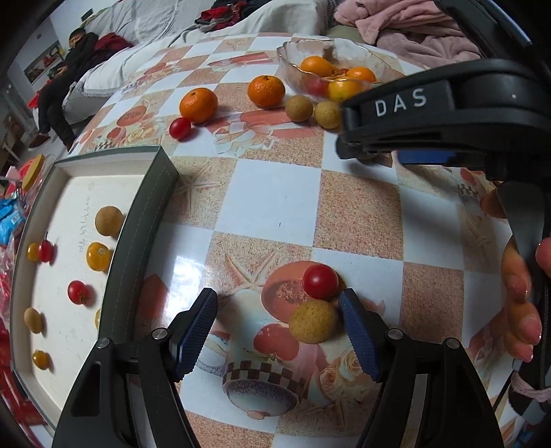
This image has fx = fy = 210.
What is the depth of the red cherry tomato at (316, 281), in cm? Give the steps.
Real size ≈ 2.1 cm
Edge pixels: (301, 281), (339, 281)
Apparent size = 339 − 301 = 38 px
Distance = focal length × real size / apparent size = 210 × 2.1 / 38 = 11.6 cm
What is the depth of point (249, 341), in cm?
11.4
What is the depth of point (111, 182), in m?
0.157
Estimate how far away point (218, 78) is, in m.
0.216
